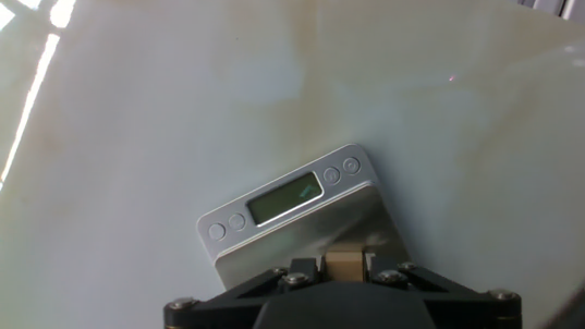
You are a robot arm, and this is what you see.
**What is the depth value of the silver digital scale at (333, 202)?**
Depth: 27.0 centimetres.

